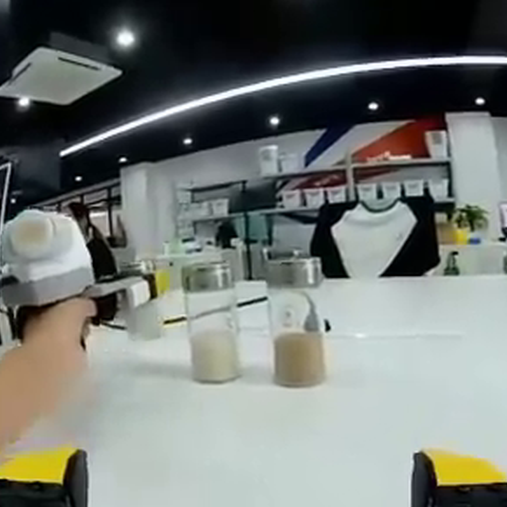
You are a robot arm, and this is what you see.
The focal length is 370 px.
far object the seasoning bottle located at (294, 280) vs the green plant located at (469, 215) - the green plant
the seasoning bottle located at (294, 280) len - 0.4 feet
